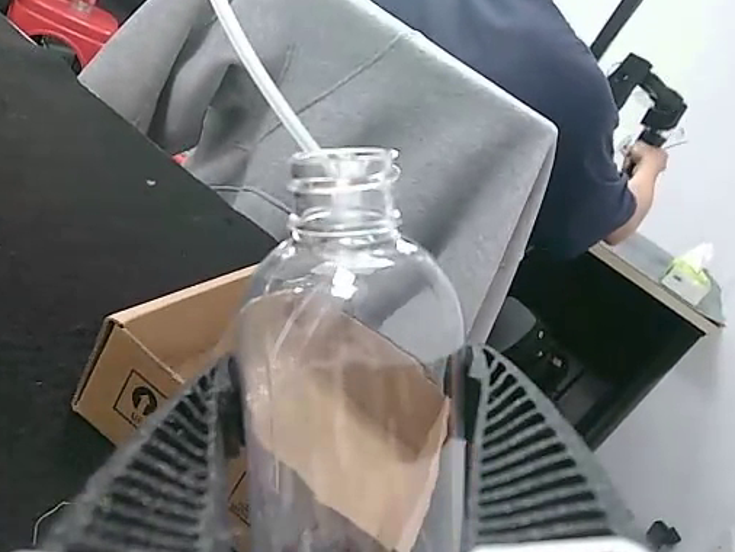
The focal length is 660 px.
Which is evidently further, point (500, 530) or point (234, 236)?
point (234, 236)

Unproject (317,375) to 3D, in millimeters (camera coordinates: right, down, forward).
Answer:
(-9, 17, 117)

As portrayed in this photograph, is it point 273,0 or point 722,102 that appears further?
point 722,102

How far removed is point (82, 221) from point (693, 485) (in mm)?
1289

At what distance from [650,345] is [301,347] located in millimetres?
1358

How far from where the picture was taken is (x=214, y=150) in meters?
0.713

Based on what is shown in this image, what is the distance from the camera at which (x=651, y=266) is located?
1224mm

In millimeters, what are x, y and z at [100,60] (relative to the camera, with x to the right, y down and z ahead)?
(-267, -216, 658)

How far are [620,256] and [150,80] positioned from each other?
856 millimetres

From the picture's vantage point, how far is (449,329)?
0.125 m

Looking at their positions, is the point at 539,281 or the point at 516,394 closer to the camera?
the point at 516,394

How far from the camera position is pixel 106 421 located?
0.280 metres

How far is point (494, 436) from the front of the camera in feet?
0.346

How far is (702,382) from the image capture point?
4.270 feet

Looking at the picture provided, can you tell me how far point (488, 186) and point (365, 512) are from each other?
0.511 meters

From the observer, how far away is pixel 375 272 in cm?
11.8

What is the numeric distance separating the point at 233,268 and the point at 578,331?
107.7cm

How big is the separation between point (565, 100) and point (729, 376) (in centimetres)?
85.3

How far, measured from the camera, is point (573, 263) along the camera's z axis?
52.79 inches

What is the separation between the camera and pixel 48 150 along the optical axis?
448 millimetres

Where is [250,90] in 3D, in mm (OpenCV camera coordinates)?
(-118, -187, 660)

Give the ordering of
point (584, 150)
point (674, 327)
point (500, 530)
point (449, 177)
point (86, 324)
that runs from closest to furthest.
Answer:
point (500, 530)
point (86, 324)
point (449, 177)
point (584, 150)
point (674, 327)

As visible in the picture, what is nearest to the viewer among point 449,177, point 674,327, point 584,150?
point 449,177
